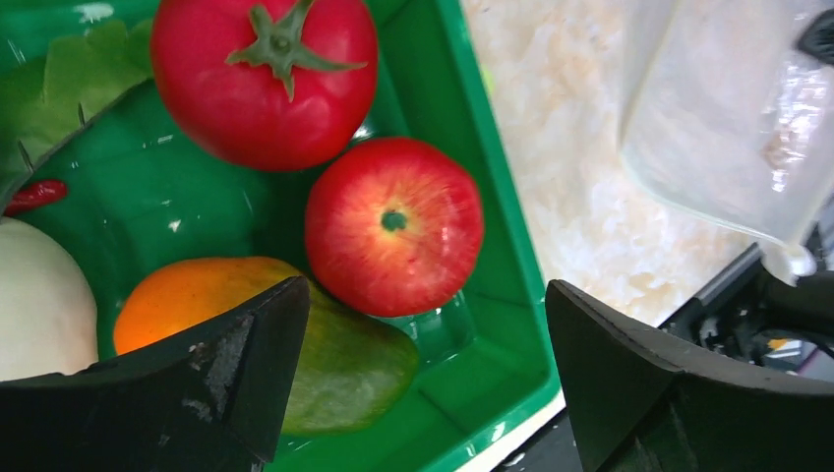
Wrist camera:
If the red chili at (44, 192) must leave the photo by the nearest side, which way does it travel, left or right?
left

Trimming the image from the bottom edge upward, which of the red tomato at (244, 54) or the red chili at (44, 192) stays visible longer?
the red tomato

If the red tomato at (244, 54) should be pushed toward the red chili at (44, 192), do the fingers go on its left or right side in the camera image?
right

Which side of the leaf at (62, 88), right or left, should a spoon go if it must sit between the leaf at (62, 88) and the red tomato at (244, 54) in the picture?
right

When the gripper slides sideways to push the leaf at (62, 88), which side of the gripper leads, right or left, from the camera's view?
left

